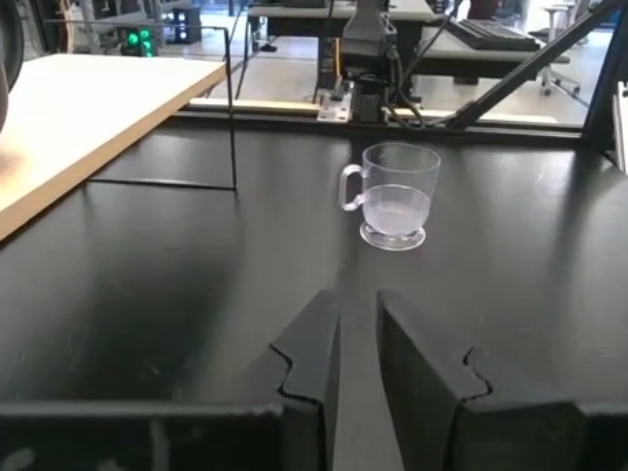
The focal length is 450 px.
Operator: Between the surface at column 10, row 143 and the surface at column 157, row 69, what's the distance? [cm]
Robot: 21.6 cm
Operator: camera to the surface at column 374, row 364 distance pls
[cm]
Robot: 31.0 cm
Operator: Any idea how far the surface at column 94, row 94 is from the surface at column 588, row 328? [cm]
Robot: 43.3 cm
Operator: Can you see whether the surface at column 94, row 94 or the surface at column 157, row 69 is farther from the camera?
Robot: The surface at column 157, row 69
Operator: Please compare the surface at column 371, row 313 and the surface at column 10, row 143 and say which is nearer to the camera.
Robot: The surface at column 10, row 143
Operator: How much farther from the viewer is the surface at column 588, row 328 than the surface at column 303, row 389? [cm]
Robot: 28.1 cm
